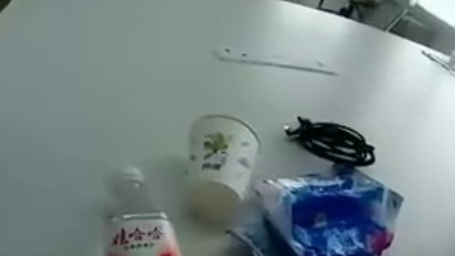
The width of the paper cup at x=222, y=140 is 5.8 centimeters.
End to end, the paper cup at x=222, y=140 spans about 10.0 centimeters.
